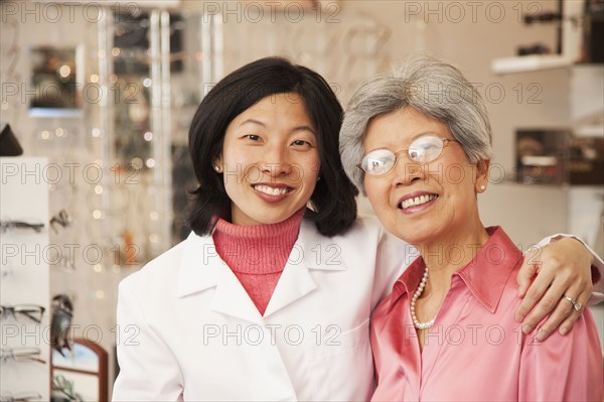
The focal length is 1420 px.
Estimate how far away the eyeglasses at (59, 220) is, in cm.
220.2
